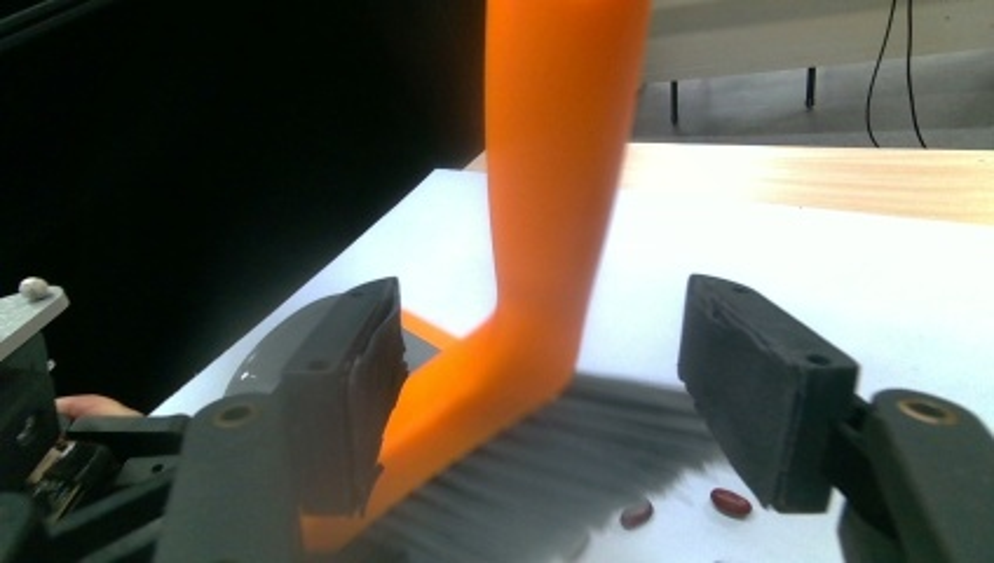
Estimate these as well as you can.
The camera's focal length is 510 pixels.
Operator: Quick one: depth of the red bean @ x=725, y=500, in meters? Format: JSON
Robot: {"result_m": 0.216}
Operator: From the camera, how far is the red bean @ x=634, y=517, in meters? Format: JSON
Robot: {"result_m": 0.228}
